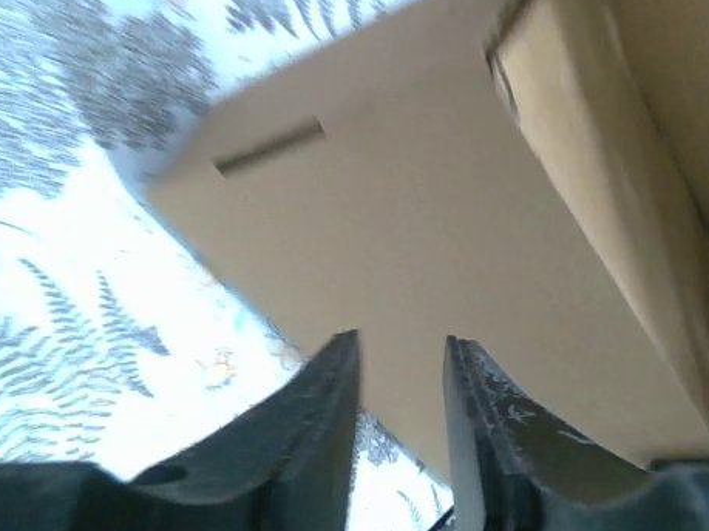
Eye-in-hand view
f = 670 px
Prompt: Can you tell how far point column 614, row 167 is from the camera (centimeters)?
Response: About 18.3cm

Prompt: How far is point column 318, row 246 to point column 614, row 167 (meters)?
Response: About 0.112m

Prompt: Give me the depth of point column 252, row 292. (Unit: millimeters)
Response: About 311mm

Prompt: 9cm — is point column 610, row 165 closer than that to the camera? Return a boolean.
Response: False

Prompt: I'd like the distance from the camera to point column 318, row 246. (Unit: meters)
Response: About 0.251m

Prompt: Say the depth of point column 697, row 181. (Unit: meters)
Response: About 0.201m

